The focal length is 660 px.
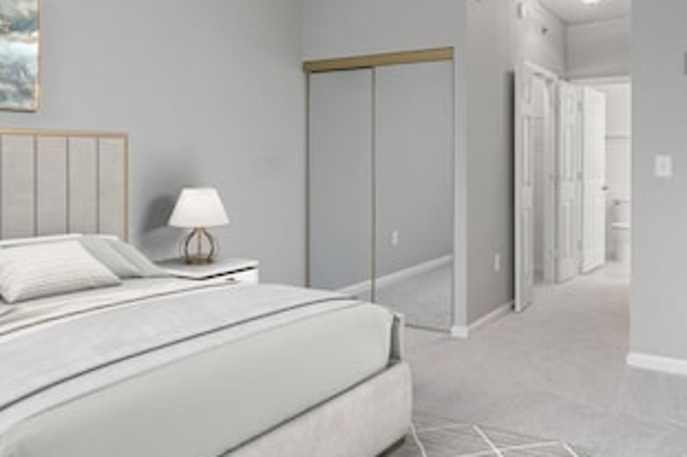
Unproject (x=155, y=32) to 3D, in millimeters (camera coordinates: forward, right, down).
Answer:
(4030, -1147, -1220)

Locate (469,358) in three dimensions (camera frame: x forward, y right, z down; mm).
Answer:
(4086, 781, 783)

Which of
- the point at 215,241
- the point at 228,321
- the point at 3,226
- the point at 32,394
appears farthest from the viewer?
the point at 215,241

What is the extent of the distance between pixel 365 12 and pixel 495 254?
82.5 inches

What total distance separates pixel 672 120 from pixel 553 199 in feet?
8.40

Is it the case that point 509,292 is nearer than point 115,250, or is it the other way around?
point 115,250

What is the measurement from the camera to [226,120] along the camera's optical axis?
14.9 ft

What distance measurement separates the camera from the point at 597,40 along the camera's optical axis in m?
6.44

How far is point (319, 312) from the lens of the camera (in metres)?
2.49

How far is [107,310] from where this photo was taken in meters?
2.41

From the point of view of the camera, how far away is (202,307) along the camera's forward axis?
236cm

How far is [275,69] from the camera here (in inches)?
195

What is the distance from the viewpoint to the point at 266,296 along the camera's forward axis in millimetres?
2596

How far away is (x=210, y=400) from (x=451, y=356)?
2.52 metres

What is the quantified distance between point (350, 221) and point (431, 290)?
2.73 ft

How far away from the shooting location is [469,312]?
4632 mm

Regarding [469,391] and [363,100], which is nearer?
[469,391]

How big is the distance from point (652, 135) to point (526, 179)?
170cm

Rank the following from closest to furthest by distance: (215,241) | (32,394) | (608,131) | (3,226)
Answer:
(32,394) → (3,226) → (215,241) → (608,131)

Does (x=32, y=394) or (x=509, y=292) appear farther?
(x=509, y=292)

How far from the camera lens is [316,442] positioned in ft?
7.33

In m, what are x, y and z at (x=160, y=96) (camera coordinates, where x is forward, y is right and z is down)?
(4.09, -1.12, -0.83)

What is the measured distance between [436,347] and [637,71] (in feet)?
6.98
